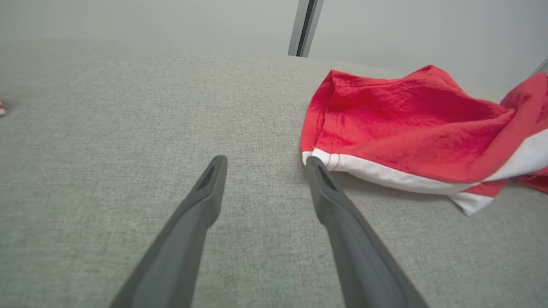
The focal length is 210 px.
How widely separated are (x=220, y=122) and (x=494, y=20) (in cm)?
98.5

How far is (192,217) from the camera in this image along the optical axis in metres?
0.07

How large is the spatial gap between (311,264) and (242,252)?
4.1 centimetres

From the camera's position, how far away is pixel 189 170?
14.9 centimetres

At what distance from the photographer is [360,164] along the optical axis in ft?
0.50

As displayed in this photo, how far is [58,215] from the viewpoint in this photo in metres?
0.12

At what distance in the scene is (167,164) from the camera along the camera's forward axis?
149 mm

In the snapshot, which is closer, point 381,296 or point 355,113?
point 381,296

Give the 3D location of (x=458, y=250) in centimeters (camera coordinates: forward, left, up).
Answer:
(14.0, -13.1, -7.2)

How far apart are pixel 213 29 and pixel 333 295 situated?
652 mm

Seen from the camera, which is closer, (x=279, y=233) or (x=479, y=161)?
(x=279, y=233)

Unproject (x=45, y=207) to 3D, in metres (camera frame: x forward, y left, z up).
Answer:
(0.117, 0.135, -0.035)

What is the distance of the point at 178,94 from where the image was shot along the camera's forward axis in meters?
0.21

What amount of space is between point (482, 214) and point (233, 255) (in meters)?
0.20

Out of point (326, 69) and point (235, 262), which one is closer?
point (235, 262)

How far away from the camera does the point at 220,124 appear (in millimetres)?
186

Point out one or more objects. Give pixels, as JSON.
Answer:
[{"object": "shorts", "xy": [398, 128]}]

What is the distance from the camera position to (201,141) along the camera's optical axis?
168 millimetres
